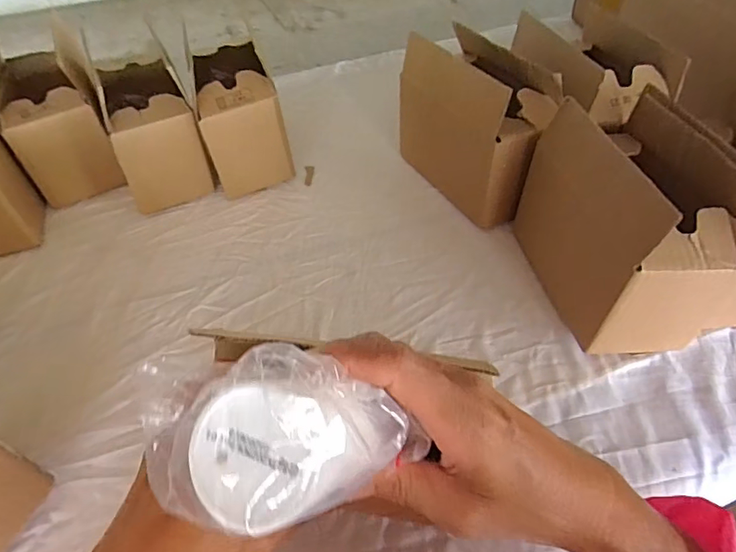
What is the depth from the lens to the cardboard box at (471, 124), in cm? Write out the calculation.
Opposite edges: (504, 47), (442, 194)
Real size across the line of sight ≈ 18.2 cm
Apparent size = √((504 − 442)² + (194 − 47)²) = 160 px
Focal length ≈ 500 px
Distance from the camera = focal length × real size ÷ apparent size = 500 × 18.2 ÷ 160 = 56.9 cm
